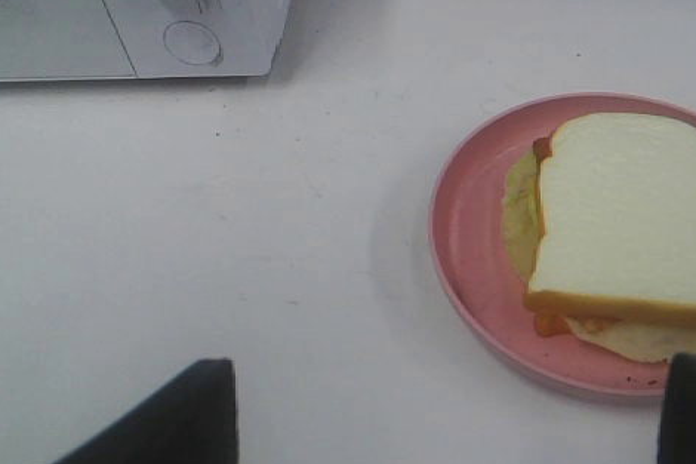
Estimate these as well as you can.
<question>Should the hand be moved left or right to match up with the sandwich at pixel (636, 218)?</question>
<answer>right</answer>
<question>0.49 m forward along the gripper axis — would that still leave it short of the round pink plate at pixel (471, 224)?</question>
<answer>No.</answer>
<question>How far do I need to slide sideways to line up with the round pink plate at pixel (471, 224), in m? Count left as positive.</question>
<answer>-0.020</answer>
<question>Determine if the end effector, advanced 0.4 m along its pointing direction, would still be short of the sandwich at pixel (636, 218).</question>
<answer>No.</answer>
